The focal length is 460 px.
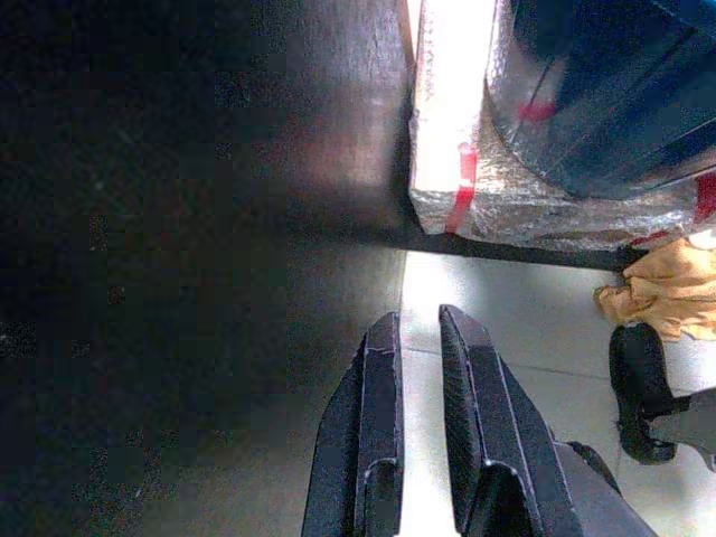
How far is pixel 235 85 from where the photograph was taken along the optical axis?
0.402ft

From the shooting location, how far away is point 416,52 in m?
0.456

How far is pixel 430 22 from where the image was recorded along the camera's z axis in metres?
0.454

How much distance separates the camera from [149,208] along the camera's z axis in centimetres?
9.6

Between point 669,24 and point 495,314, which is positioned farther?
point 495,314

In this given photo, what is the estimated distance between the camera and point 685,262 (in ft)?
1.854

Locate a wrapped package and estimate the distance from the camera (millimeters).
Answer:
(470, 168), 448 millimeters

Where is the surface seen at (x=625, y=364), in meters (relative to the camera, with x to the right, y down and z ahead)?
(0.348, 0.121, 0.597)

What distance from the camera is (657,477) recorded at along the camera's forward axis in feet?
2.019

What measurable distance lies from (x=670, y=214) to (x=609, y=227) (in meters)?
0.062

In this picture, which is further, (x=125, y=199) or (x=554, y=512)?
(x=125, y=199)

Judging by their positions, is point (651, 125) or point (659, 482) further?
point (659, 482)

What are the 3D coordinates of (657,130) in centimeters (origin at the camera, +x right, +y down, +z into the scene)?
(18.1, -8.7, 27.7)

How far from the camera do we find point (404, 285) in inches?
26.57

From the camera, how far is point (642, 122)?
27.6 centimetres

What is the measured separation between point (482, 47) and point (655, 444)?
531 millimetres

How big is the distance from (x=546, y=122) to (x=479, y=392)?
332 mm

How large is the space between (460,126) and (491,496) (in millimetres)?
424
